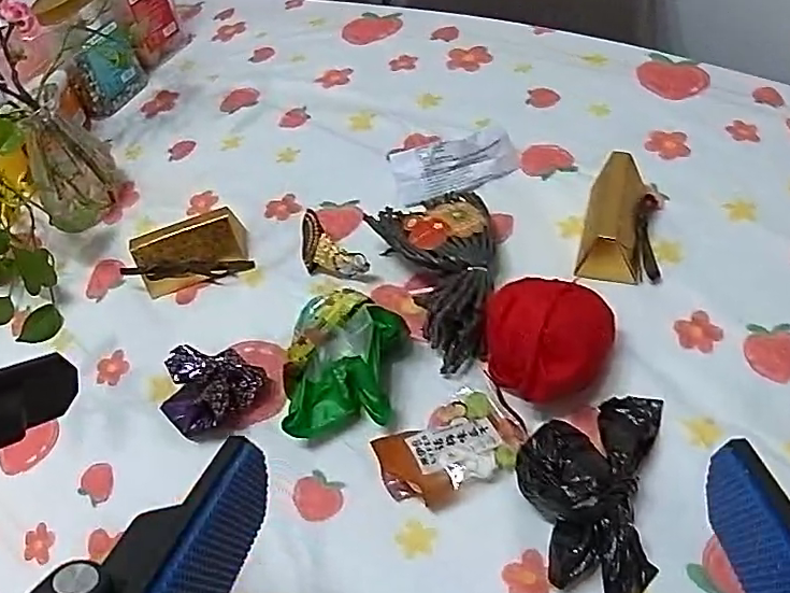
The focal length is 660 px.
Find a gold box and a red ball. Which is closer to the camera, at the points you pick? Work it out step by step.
Gold box: pixel (608, 255), depth ≈ 47.9 cm
Red ball: pixel (549, 333), depth ≈ 39.4 cm
Depths: 39.4 < 47.9
Closer to the camera: red ball
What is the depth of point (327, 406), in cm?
43.0
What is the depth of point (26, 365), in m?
0.136
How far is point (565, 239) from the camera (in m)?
0.528
